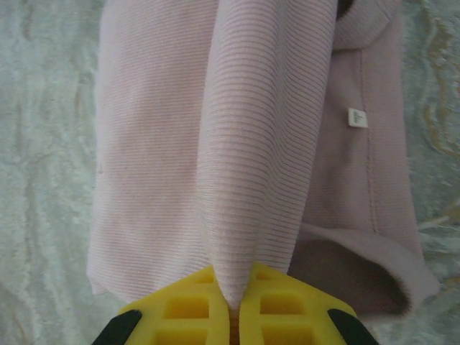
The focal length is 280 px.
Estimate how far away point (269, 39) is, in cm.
7.8
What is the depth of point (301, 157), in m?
0.10
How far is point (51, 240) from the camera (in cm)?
20.3
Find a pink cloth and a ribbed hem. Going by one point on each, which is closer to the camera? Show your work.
Pink cloth: at (224, 96), depth ≈ 7.5 cm
Ribbed hem: at (353, 26), depth ≈ 15.8 cm
Comparison: 7.5 < 15.8
Closer to the camera: pink cloth
